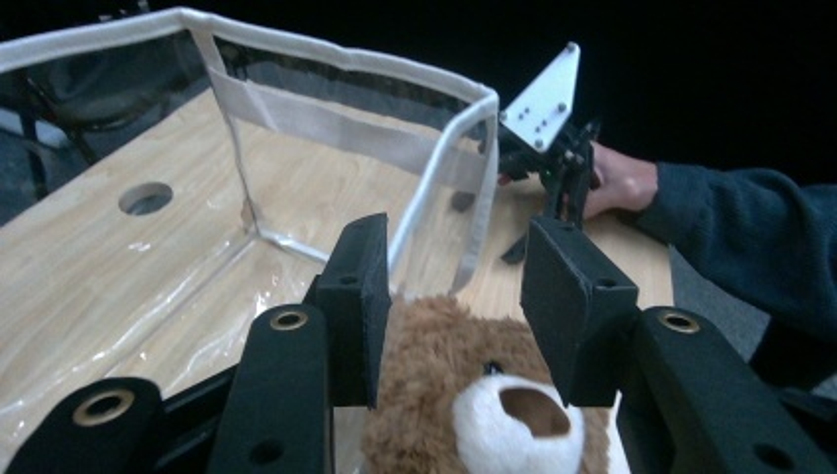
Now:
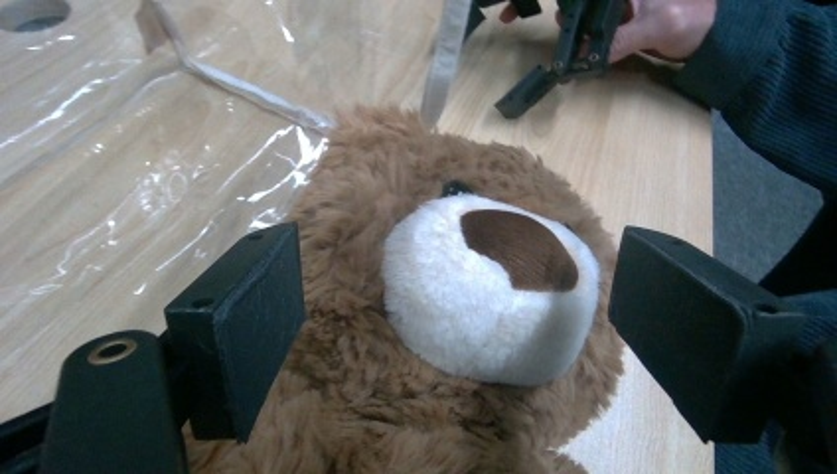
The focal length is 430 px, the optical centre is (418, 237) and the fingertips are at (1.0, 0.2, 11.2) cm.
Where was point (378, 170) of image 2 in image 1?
[439, 352]
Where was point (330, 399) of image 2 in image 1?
out of view
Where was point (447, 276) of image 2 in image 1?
[495, 432]
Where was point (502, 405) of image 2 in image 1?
out of view
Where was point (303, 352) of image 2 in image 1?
out of view
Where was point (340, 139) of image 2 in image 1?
[409, 325]
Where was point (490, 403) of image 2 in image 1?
out of view
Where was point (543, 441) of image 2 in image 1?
out of view
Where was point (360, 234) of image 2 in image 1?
[437, 401]
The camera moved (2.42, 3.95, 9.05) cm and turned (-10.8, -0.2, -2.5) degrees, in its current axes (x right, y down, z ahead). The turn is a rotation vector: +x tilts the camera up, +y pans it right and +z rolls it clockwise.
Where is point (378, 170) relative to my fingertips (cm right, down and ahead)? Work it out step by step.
In image 1: (439, 352)
Lens distortion: small
With the camera's turn undone = (439, 352) rotated by (10.8, 0.2, 2.5) degrees = (437, 269)
Disparity in y = 269 - 170 = 99 px
Pixels from centre = 269 - 237 = 32 px
Depth = (focal length * move down - pixels from centre * move ahead) / disparity = (430 * 3.95 - 32 * 9.05) / 99 = (1698.5 - 289.6) / 99 = 1408.9 / 99 = 14.2 cm
Right of the camera = (x - centre x) * depth / focal length = (378 - 418) * 14.2 / 430 = -1.3 cm
Down from the camera = (y - centre y) * depth / focal length = (170 - 237) * 14.2 / 430 = -2.2 cm
Offset = (right, down, depth) - fingertips = (-1.3, -2.2, 14.2) - (1.0, 0.2, 11.2) = (-2.3, -2.4, 3.0) cm
Between the fingers? no
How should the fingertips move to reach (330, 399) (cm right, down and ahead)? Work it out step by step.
In image 1: out of view, so can't triangulate
Depth ~ 11.4 cm
Right of the camera = (x - centre x) * depth / focal length = (330 - 418) * 11.4 / 430 = -2.3 cm
Down from the camera = (y - centre y) * depth / focal length = (399 - 237) * 11.4 / 430 = 4.3 cm
Offset = (right, down, depth) - fingertips = (-2.3, 4.3, 11.4) - (1.0, 0.2, 11.2) = (-3.3, 4.1, 0.2) cm
Between the fingers? no
